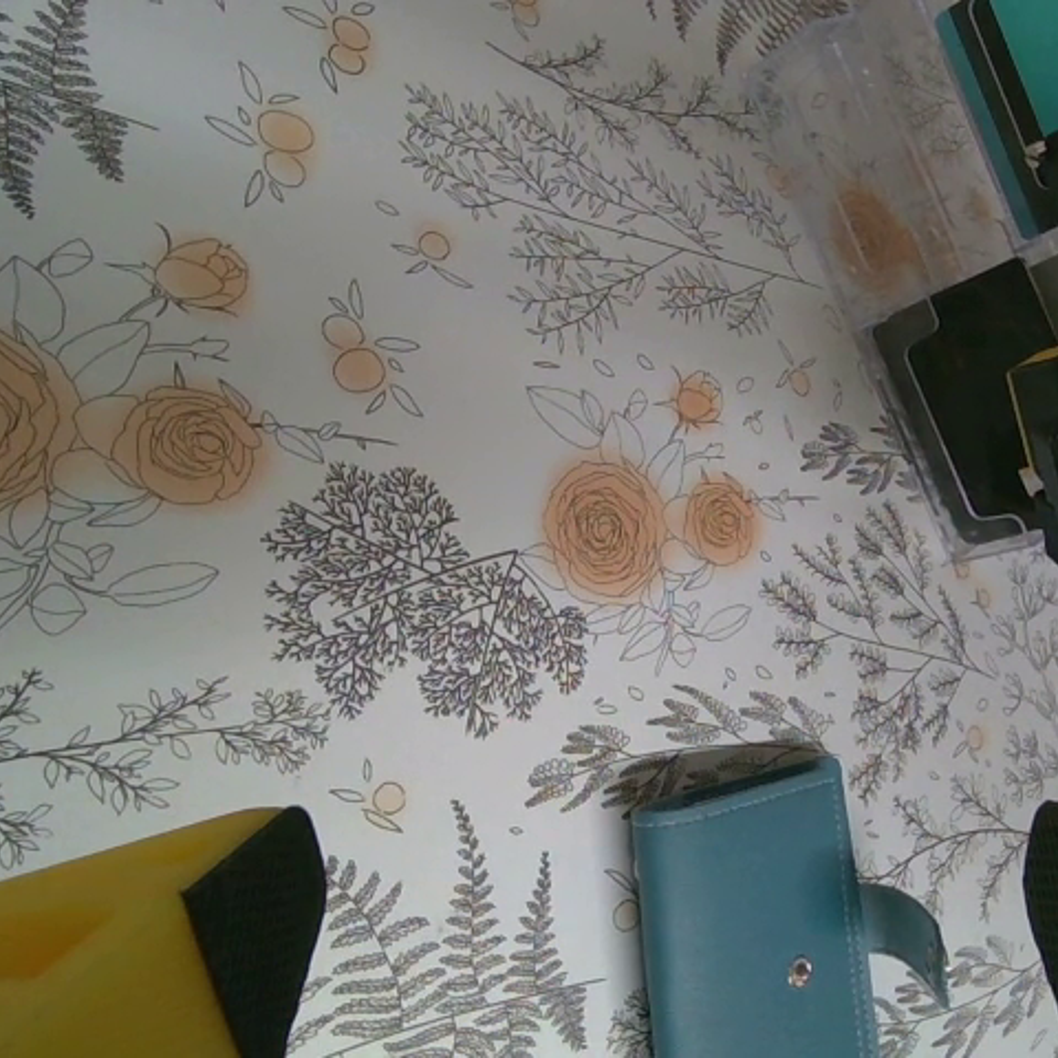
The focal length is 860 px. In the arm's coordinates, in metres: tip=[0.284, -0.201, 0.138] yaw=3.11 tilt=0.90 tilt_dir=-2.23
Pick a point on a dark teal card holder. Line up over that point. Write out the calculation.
Dark teal card holder: at (763, 926)
Where the gripper would land: (343, 793)
Gap right in the image ≈ 0.110 m
Gap up in the image ≈ -0.040 m
Image right, in the arm's axes = (cos(yaw), sin(yaw)) = (cos(3.11), sin(3.11)) = (-1.000, 0.032)
Image up, in the arm's axes = (-sin(yaw), cos(yaw)) = (-0.032, -1.000)
Move = gap right × image right + gap up × image up = 0.110 × (-1.000, 0.032) + (-0.040) × (-0.032, -1.000) = (-0.109, 0.044) m
New position = tip + move = (0.284, -0.201) + (-0.109, 0.044) = (0.175, -0.157) m
Distance to move = √((-0.109)² + 0.044²) = 0.118 m
Lined up to begin with (within 0.02 m)? 0.118 ≥ 0.02, so no
